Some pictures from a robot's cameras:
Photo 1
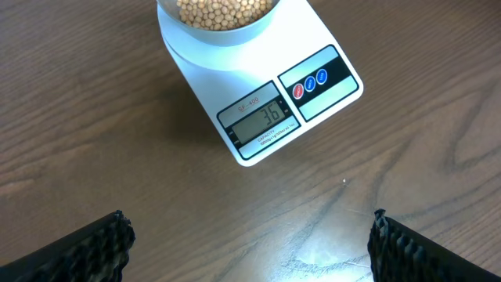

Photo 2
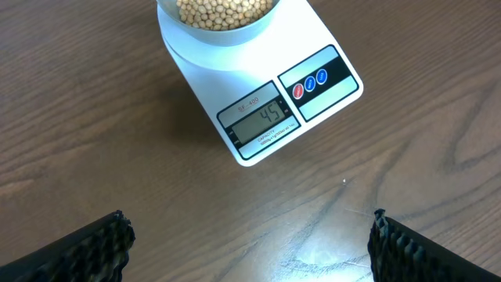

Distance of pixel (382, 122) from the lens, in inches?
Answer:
10.6 in.
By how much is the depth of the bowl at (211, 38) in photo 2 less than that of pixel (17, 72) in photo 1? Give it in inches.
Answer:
2.7 in.
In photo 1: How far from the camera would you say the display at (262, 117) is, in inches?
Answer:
10.0 in.
